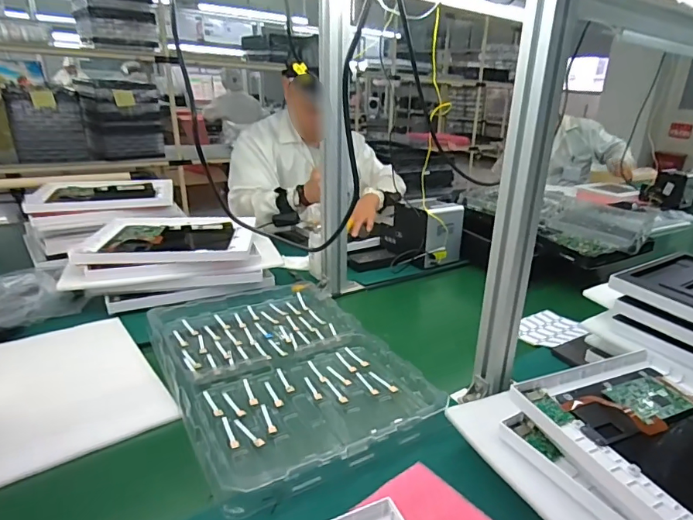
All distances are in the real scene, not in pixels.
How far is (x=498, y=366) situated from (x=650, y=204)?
64.58 inches

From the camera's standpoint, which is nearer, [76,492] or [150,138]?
[76,492]

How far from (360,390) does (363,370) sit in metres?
0.055

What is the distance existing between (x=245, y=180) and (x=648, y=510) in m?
1.198

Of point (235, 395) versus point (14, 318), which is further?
point (14, 318)

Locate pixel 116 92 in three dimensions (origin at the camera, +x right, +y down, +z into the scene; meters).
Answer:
(-1.118, -0.816, 2.544)

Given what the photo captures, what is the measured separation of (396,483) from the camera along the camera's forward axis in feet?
1.620

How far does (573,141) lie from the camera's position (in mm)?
2301

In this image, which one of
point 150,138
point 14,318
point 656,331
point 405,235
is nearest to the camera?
point 656,331

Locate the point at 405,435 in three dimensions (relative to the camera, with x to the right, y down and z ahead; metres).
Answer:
(0.073, 0.218, 0.564)

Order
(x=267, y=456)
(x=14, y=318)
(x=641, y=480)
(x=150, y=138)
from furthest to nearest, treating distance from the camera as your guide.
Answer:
(x=150, y=138), (x=14, y=318), (x=267, y=456), (x=641, y=480)

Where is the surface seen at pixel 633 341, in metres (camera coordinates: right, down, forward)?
(0.440, 0.125, 0.668)

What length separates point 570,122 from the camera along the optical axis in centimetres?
232.2

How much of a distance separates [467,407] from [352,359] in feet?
0.731

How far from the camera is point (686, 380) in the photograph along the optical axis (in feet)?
1.883

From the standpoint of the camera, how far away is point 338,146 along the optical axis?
2.992 feet

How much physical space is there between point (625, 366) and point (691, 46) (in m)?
1.656

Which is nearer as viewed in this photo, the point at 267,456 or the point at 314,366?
the point at 267,456

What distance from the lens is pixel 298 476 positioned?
51.8cm

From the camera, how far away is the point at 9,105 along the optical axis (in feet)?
7.898

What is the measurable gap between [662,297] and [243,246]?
0.742 m

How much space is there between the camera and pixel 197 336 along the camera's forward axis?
816 millimetres

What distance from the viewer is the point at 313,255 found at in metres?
1.058
